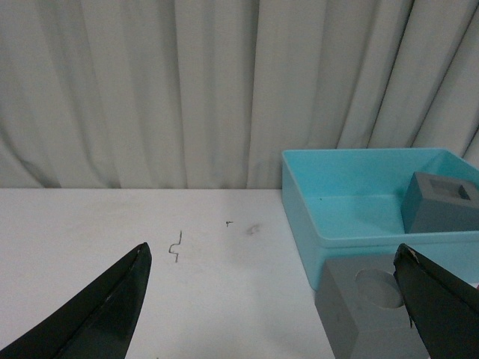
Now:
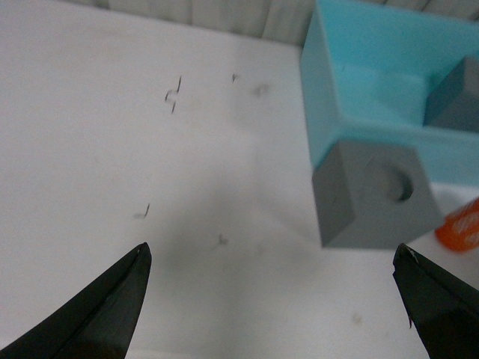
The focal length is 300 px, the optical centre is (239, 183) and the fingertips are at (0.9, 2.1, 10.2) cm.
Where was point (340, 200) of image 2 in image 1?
[342, 318]
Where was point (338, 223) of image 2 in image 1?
[347, 342]
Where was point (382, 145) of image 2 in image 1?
[366, 257]
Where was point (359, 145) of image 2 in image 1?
[345, 261]
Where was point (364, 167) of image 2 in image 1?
[355, 280]
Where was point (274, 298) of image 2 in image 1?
out of view
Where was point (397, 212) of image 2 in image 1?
[398, 320]
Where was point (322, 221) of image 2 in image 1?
[334, 344]
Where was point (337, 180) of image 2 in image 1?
[334, 299]
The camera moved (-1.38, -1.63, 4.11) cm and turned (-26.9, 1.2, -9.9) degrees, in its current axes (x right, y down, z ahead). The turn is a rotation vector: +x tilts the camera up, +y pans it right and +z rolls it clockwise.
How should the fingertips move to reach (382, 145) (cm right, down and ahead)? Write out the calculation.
Same point in image 1: (366, 257)
Lens distortion: small
With the camera's turn undone = (366, 257) rotated by (26.9, -1.2, 9.9) degrees = (354, 134)
Disparity in x = 354 - 382 = -28 px
Pixels from centre = 354 - 239 = 115 px
Depth = (focal length · move right - pixels from centre · move ahead) / disparity = (300 · (-1.38) - 115 · 4.11) / (-28) = (-414 - 472.65) / (-28) = -886.65 / (-28) = 31.7 cm
Right of the camera = (x - centre x) · depth / focal length = (382 - 239) · 31.7 / 300 = 15.1 cm
Down from the camera = (y - centre y) · depth / focal length = (145 - 183) · 31.7 / 300 = -4.0 cm
Offset = (right, down, depth) - fingertips = (15.1, -4.0, 31.7) - (0.9, 2.1, 10.2) = (14.2, -6.1, 21.5) cm
Between the fingers? no
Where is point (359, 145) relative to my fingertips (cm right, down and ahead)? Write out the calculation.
Same point in image 1: (345, 261)
Lens distortion: small
With the camera's turn undone = (345, 261) rotated by (26.9, -1.2, 9.9) degrees = (333, 134)
Disparity in x = 333 - 359 = -26 px
Pixels from centre = 333 - 239 = 94 px
Depth = (focal length · move right - pixels from centre · move ahead) / disparity = (300 · (-1.38) - 94 · 4.11) / (-26) = (-414 - 386.34) / (-26) = -800.34 / (-26) = 30.8 cm
Right of the camera ≈ 12.5 cm
Down from the camera ≈ -4.0 cm
Offset = (right, down, depth) - fingertips = (12.5, -4.0, 30.8) - (0.9, 2.1, 10.2) = (11.6, -6.1, 20.6) cm
Between the fingers? no
